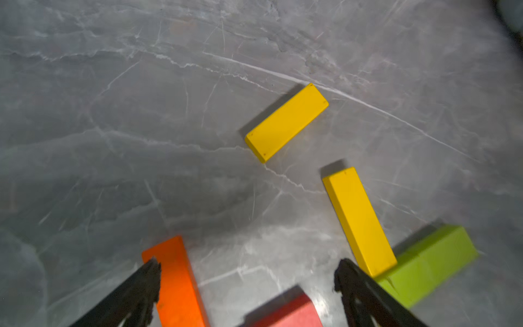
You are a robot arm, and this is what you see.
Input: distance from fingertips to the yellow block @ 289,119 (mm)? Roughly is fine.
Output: 131
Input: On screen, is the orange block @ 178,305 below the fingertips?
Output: yes
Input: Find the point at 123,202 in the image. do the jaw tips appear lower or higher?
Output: lower
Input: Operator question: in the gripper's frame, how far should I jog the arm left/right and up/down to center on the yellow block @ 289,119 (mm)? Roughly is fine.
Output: right: 37; up: 43
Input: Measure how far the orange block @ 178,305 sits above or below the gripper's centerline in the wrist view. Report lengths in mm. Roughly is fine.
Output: down: 65
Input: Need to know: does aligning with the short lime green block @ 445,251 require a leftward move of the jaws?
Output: no
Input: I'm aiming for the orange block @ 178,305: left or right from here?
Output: left
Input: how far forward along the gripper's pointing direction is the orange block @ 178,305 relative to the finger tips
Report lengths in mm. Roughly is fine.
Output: 16
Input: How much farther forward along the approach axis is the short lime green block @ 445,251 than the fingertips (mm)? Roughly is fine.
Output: 59
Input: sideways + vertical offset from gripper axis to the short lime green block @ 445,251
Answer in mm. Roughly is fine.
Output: right: 186; down: 61
